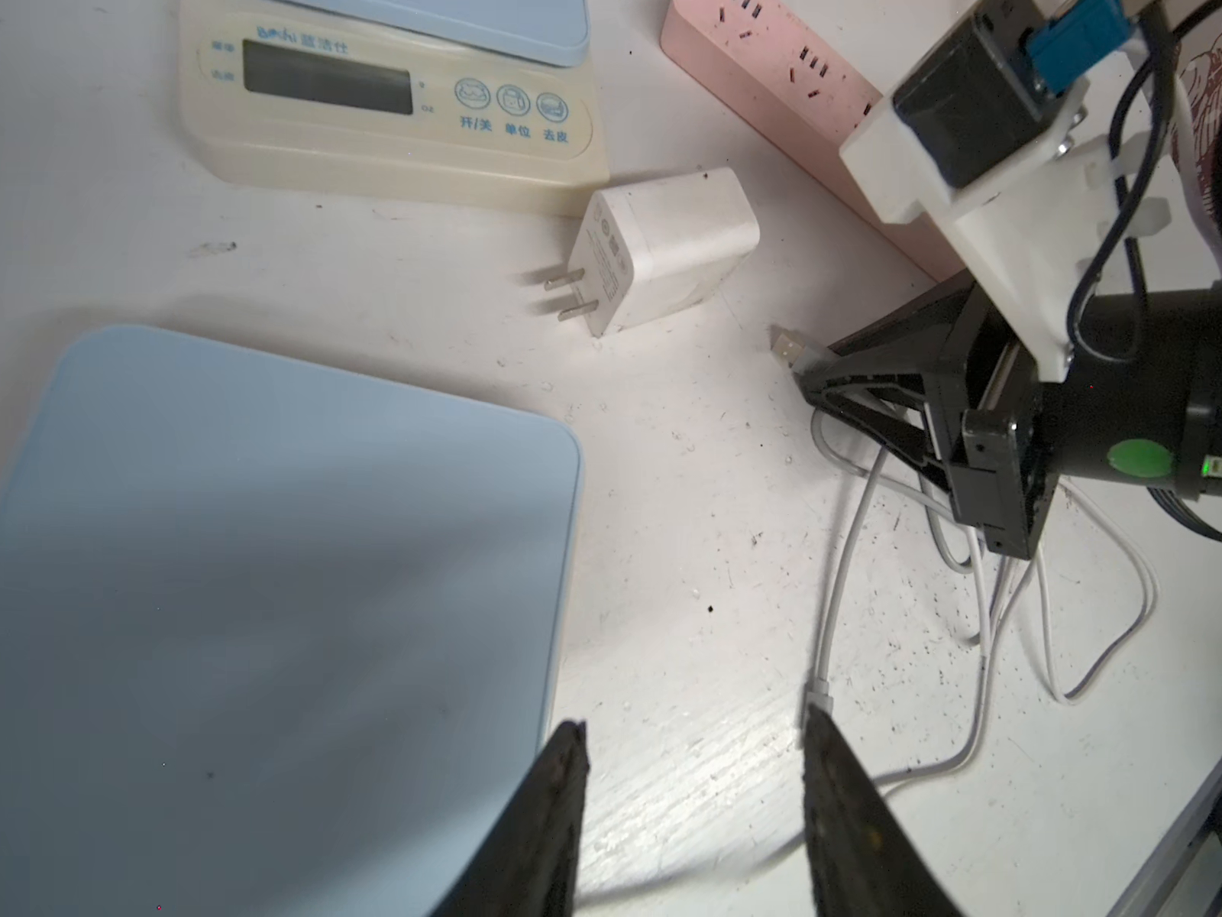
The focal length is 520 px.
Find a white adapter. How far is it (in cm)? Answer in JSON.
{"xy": [667, 234], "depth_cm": 17.2}
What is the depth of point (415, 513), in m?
0.142
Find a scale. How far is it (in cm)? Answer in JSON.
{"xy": [320, 100], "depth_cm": 17.0}
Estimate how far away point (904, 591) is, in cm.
24.8
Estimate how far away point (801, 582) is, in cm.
22.6
